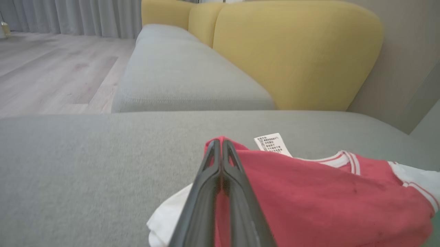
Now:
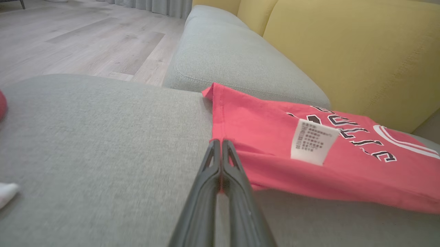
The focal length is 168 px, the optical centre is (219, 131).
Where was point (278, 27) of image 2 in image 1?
[223, 37]
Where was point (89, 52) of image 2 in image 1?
[37, 88]
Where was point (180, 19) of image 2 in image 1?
[133, 39]
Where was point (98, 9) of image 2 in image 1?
[43, 42]
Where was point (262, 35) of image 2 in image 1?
[211, 46]
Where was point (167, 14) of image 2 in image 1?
[118, 37]
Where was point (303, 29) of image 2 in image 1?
[242, 36]
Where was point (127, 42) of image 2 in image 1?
[78, 71]
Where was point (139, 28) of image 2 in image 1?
[90, 55]
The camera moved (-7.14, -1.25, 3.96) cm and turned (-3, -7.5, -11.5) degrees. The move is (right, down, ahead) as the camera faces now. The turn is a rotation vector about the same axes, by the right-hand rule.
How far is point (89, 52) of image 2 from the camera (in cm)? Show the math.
Same point in image 1: (37, 88)
Lens distortion: too large to triangulate
Estimated depth: about 116.3 cm
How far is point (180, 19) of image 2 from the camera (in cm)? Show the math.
Same point in image 1: (133, 39)
Lens distortion: small
Without the rotation = (133, 39) rotated by (3, 7.5, 11.5) degrees = (177, 19)
Parallax in x = 177 - 180 = -3 px, too small to triangulate
Estimated depth: about 297.6 cm
